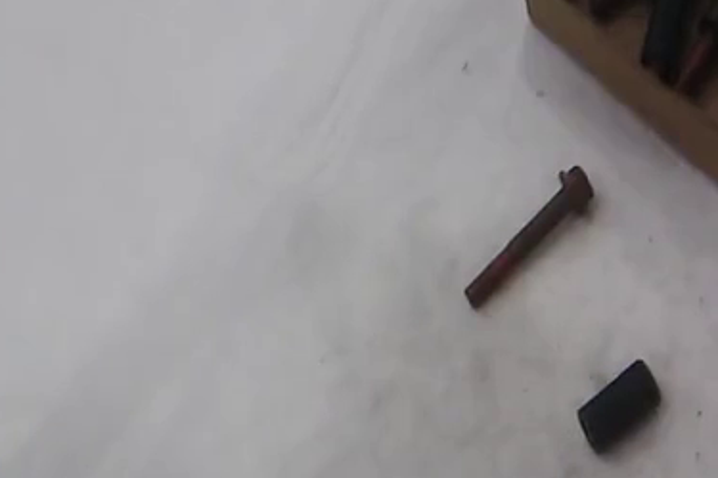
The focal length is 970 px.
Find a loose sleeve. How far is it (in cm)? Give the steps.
Position in the image: (617, 406)
Endpoints: (587, 438), (655, 379)
Apparent span = sqrt((655 - 587)^2 + (438 - 379)^2) = 90 px
True span: about 3.3 cm
Distance = focal length * true span / apparent span = 970 * 3.3 / 90 = 35.6 cm
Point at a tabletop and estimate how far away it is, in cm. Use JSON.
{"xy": [110, 239], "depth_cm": 46.0}
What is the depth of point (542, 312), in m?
0.381
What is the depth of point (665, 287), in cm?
36.9
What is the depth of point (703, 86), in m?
0.401
